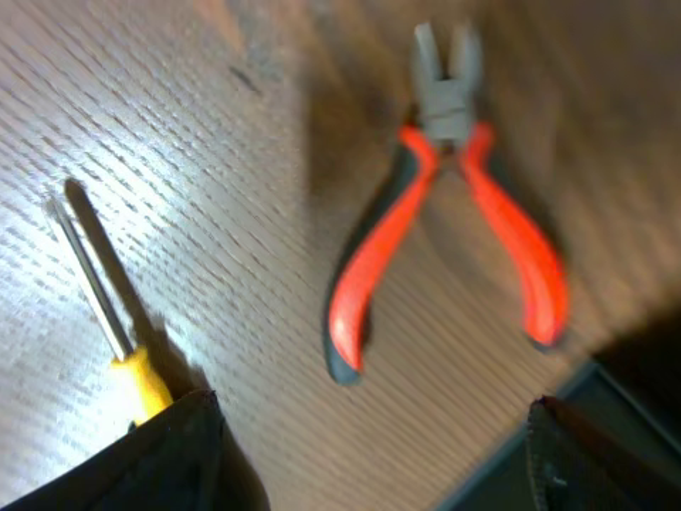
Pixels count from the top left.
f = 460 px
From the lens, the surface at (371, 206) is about 13.7 centimeters away.
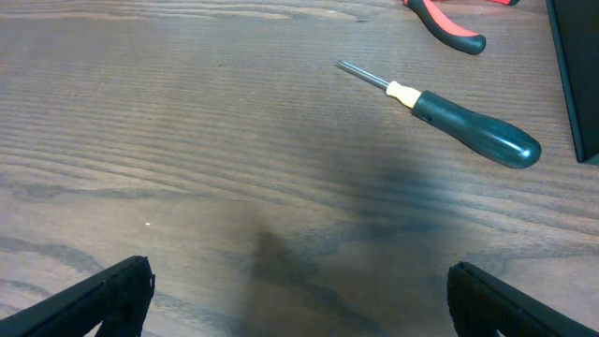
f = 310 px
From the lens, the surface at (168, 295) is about 17.7 centimeters away.
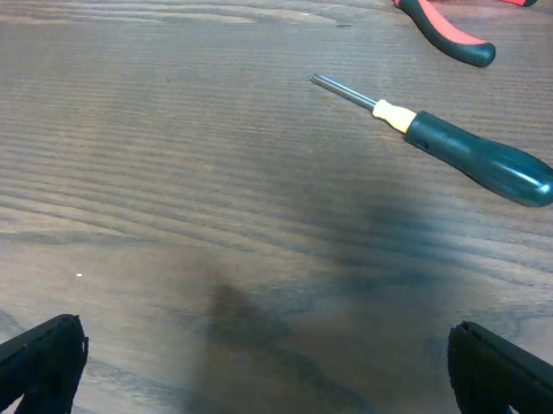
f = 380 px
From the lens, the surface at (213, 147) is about 22.8 centimeters away.
